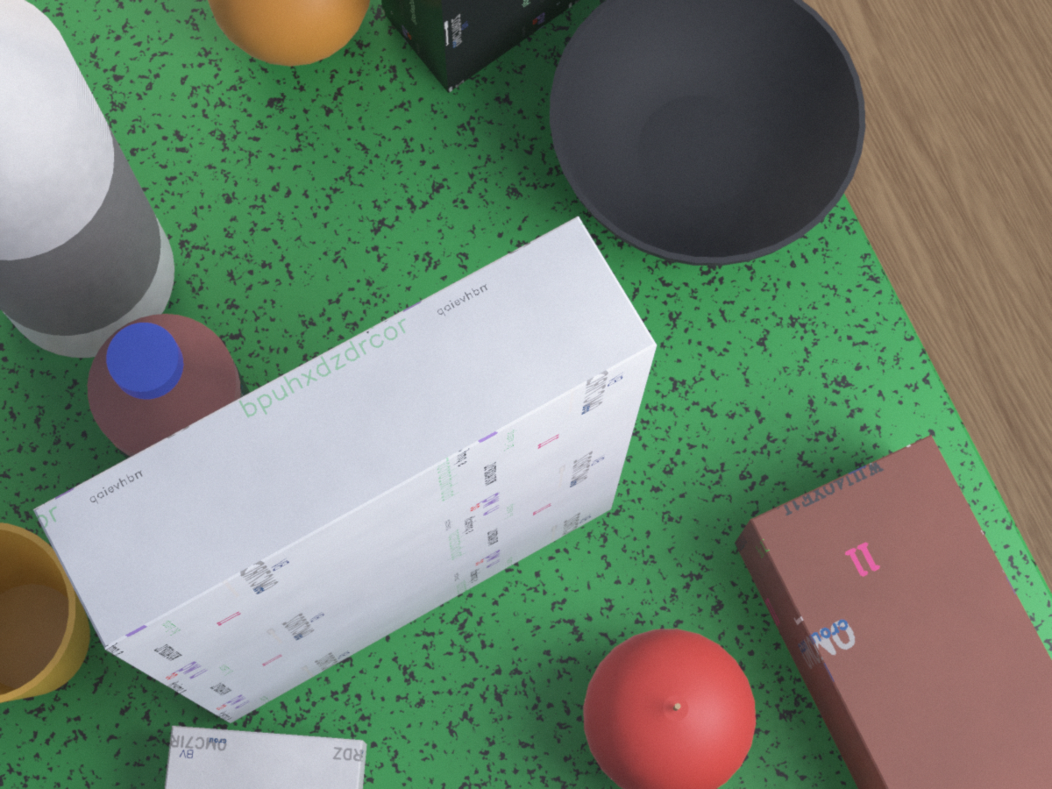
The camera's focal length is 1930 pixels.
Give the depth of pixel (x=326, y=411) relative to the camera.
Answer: 65.2 cm.
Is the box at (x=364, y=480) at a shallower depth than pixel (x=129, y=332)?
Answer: Yes.
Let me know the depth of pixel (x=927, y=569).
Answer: Around 87.7 cm.
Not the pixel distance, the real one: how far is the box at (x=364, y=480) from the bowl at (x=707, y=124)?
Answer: I'd say 41.3 cm.
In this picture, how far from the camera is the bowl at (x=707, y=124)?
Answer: Estimated at 99.4 cm.
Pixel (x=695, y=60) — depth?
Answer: 99.6 cm, roughly.
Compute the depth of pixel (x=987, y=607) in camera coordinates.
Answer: That's 87.3 cm.
